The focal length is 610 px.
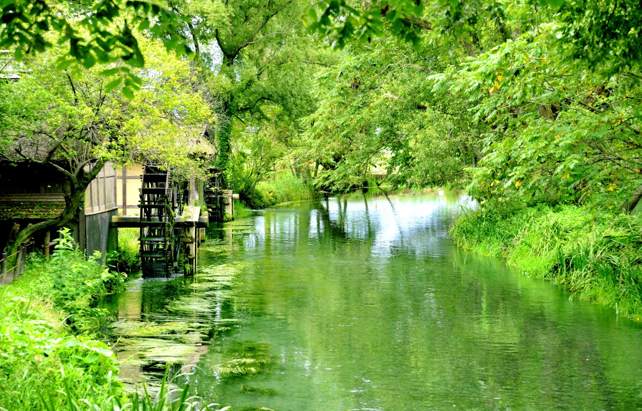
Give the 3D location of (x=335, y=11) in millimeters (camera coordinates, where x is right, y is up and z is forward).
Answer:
(100, 1357, 4270)

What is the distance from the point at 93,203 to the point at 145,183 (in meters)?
3.15

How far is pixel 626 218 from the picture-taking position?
13.0 meters

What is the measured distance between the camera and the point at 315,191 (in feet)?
148

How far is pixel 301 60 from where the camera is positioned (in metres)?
30.5

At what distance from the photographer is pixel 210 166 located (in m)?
27.7

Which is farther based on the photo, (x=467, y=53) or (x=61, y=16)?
(x=467, y=53)

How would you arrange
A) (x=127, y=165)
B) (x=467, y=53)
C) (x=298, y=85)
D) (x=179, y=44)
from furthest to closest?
(x=298, y=85) > (x=467, y=53) > (x=127, y=165) > (x=179, y=44)

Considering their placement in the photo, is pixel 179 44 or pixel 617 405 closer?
pixel 179 44

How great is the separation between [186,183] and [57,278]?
1208 cm

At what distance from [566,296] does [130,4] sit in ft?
38.6

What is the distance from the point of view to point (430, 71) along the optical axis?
62.5ft

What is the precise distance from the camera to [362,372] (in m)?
8.60

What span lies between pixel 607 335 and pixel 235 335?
630cm

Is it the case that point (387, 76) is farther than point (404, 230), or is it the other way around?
point (404, 230)

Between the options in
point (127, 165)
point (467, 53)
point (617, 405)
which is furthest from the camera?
point (467, 53)

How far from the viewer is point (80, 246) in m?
13.9

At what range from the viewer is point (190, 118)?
13164 millimetres

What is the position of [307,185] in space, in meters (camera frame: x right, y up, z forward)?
(-0.96, 1.43, 44.38)

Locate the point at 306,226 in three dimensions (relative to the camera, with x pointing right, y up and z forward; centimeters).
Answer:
(-65, -96, 2756)

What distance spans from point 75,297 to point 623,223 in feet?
35.9

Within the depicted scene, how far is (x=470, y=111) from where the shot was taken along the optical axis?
60.1 ft

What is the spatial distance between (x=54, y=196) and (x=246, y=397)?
8.63 metres
